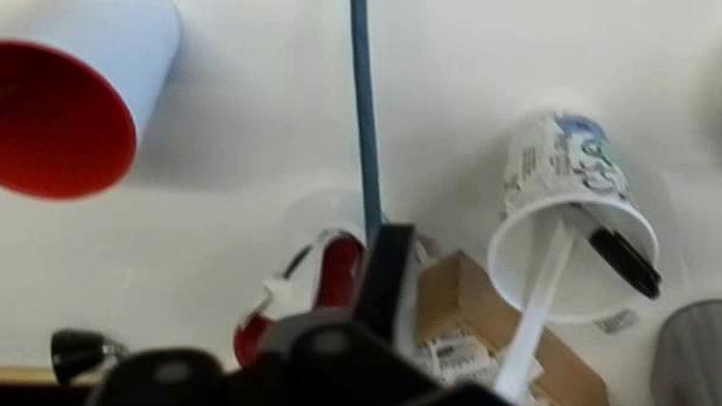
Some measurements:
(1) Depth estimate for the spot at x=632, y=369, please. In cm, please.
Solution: The spot at x=632, y=369 sits about 65.2 centimeters away.
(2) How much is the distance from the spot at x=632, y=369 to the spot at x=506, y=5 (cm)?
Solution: That's roughly 31.4 centimeters.
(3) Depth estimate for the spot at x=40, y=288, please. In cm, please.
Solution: That's 67.1 centimeters.
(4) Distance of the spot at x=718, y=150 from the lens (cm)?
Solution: Somewhere near 53.2 centimeters.
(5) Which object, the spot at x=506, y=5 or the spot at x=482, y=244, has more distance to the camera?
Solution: My answer is the spot at x=482, y=244.
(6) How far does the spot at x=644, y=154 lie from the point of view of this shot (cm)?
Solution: It's 54.0 centimeters away.
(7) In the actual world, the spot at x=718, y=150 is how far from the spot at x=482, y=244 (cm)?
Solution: About 16.9 centimeters.
